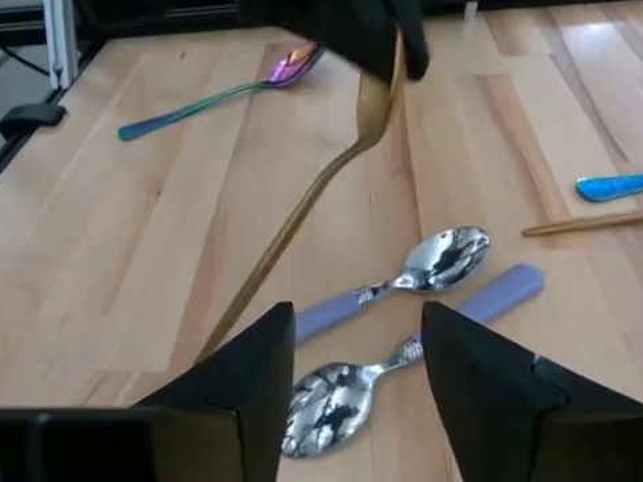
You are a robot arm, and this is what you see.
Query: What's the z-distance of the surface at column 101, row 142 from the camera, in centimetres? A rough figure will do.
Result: It's 38 cm away.
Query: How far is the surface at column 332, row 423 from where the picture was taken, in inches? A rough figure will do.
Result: Estimated at 8 in.
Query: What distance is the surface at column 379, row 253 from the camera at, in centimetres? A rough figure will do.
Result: Looks like 27 cm.
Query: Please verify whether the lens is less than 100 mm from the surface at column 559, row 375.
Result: yep
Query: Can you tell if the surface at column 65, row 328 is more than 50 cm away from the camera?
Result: nope
